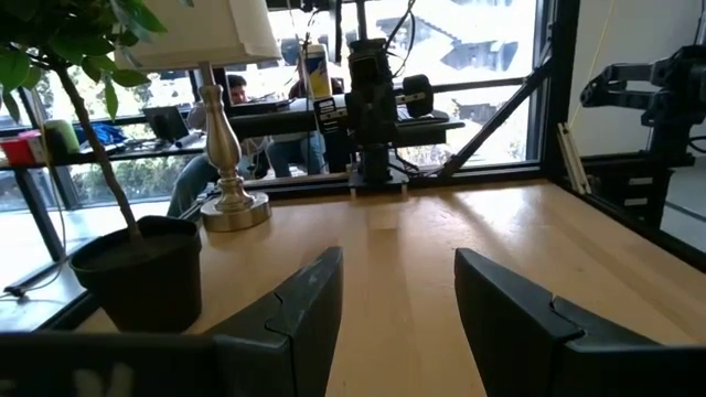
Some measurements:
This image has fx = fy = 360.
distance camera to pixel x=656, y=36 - 243.2 cm
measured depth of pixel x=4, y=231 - 319.0 cm
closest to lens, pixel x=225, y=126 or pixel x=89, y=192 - Pixel x=225, y=126
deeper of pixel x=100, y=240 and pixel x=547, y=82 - Pixel x=547, y=82
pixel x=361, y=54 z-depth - 56.4 cm
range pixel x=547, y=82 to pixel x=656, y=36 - 261.0 cm
